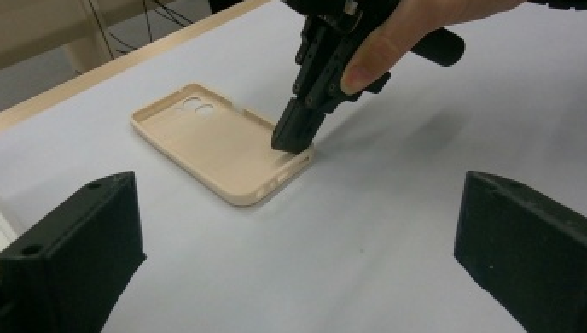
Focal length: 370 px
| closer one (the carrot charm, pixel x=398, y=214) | No carrot charm in this image. |
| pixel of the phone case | x=222, y=139 |
